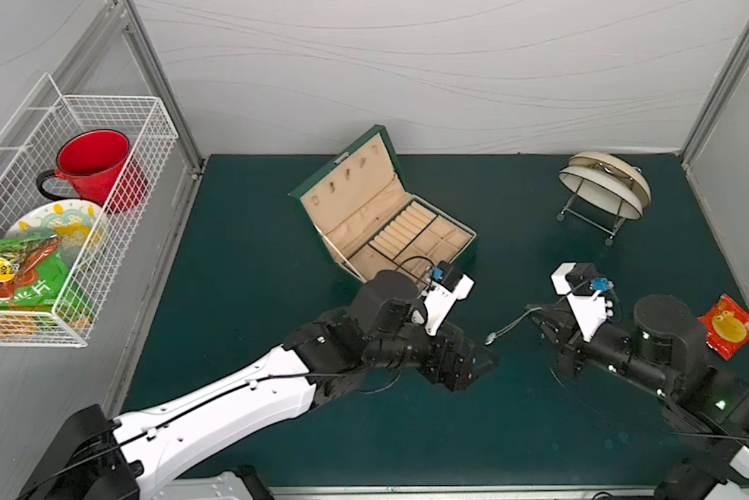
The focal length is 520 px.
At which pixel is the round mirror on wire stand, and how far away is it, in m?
(608, 191), 0.945 m
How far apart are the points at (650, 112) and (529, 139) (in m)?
0.27
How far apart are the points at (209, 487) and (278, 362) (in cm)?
18.9
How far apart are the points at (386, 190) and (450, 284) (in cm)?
40.8
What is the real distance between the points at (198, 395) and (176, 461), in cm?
5.8
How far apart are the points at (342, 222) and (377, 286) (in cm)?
41.8
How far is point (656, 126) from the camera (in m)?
1.22
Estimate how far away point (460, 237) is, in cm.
104.1
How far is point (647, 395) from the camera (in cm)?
60.9
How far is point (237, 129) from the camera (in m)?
1.19
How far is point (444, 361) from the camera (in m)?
0.65
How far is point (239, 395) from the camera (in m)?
0.50
